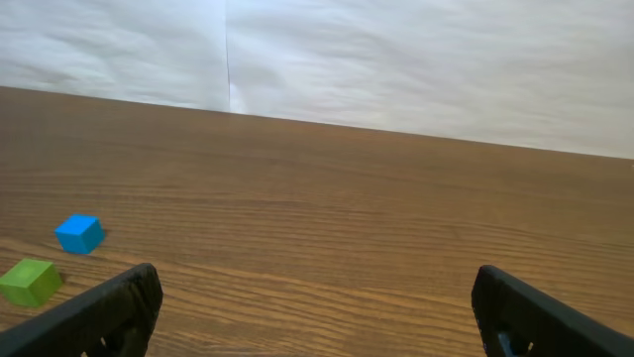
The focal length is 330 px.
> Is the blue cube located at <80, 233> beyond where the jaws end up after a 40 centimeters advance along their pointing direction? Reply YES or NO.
NO
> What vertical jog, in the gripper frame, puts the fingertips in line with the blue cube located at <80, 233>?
11.5 centimeters down
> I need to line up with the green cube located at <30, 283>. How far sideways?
22.7 centimeters left
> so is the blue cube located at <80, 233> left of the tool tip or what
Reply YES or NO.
YES
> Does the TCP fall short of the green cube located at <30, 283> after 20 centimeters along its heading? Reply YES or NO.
NO
